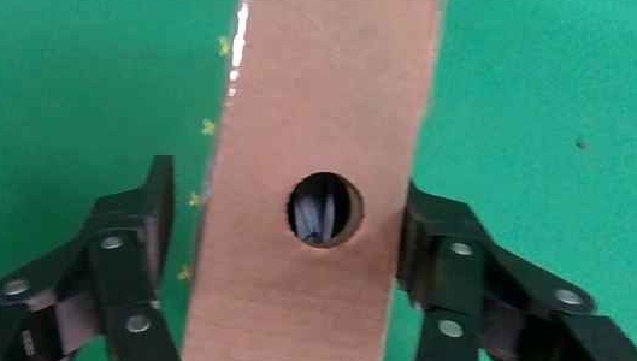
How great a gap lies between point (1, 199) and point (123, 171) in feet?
0.302

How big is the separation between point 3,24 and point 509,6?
0.365 metres

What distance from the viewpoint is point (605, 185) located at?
0.394 metres

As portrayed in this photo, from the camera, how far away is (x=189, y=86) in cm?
36.5

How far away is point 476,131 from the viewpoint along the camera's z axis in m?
0.385

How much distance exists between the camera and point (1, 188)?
353 millimetres

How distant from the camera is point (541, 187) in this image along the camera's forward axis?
0.390m

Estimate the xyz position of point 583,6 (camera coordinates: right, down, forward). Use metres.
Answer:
(0.184, -0.123, 0.391)

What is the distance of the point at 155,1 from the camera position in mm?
362

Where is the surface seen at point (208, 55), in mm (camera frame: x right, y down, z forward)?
(-79, -89, 366)

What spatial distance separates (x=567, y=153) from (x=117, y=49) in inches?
12.87

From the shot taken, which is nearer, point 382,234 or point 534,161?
point 382,234

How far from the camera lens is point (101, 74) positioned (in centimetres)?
35.9

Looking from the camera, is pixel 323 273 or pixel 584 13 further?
pixel 584 13

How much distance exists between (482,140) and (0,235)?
0.351 metres

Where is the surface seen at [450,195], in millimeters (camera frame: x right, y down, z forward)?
(91, 10, 385)

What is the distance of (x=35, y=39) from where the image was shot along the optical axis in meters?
0.354

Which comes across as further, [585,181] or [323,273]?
[585,181]

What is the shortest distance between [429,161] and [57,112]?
26.8cm

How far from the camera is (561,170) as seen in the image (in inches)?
15.40
